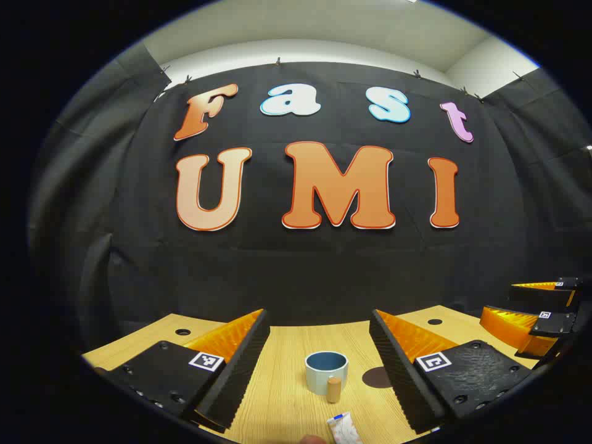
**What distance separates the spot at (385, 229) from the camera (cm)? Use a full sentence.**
From where the picture was taken, the spot at (385, 229) is about 62.0 cm away.

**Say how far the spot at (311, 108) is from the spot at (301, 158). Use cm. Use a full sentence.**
The direct distance between the spot at (311, 108) and the spot at (301, 158) works out to 24.7 cm.

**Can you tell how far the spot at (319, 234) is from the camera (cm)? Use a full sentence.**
Measured from the camera, the spot at (319, 234) is 63.2 cm away.

